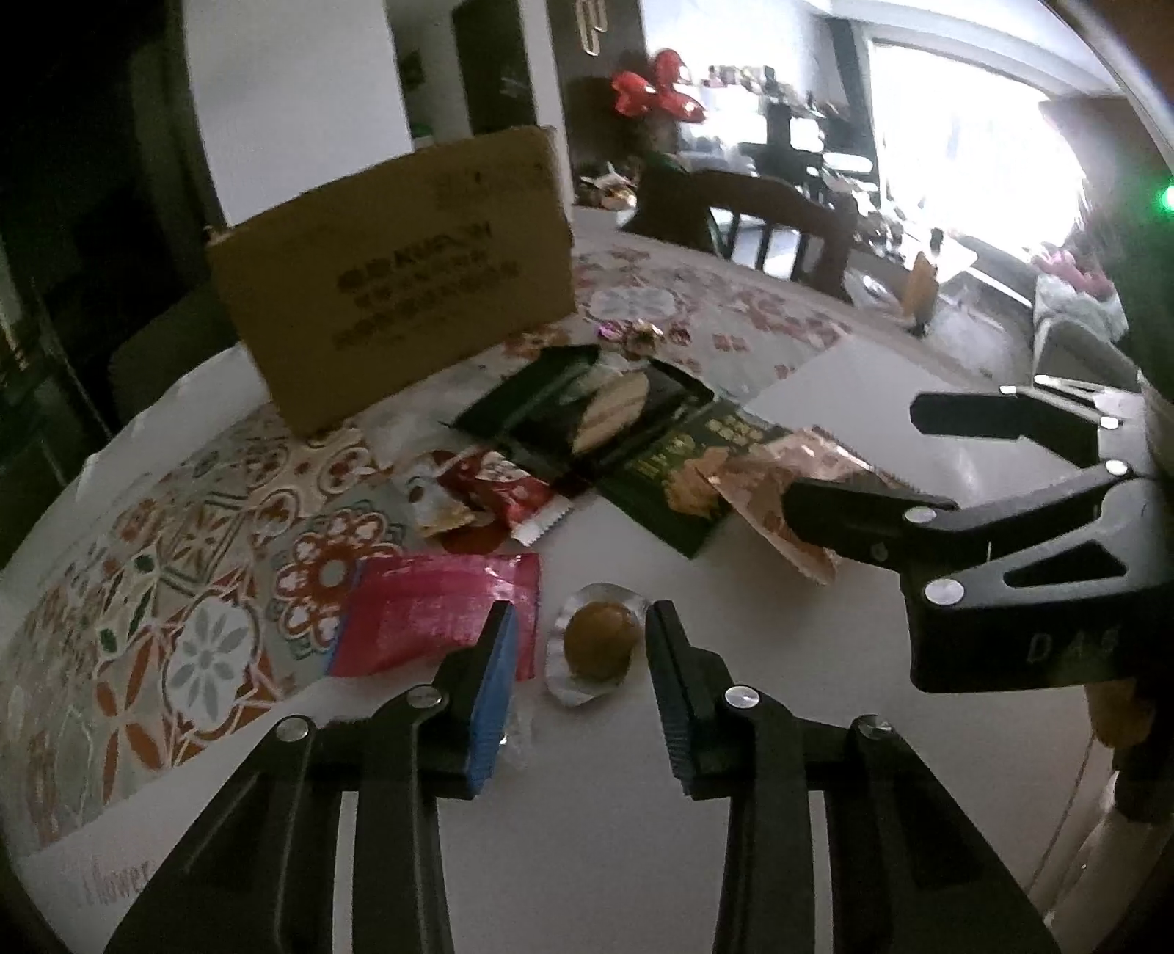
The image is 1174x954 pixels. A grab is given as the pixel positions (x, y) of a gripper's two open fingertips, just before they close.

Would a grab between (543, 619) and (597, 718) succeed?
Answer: No

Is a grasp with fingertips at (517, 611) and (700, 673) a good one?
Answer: No

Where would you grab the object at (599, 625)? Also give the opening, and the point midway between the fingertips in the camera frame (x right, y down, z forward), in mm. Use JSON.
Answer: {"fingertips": [[541, 729], [657, 569]], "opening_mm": 73, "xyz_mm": [8, 51, 150]}

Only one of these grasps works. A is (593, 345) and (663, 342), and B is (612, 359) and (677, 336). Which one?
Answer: B

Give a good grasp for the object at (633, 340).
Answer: [[604, 324], [671, 352]]

